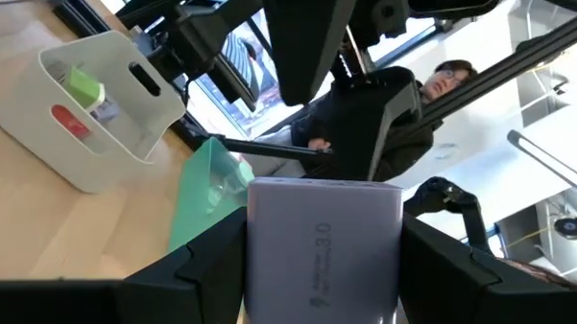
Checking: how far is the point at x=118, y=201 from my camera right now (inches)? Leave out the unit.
14.7

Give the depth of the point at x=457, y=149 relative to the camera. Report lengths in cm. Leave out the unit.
312.0

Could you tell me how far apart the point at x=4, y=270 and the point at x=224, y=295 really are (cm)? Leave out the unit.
26.4

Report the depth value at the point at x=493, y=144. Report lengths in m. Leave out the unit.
3.062

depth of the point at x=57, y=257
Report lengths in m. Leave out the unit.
0.274

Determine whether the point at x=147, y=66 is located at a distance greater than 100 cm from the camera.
No

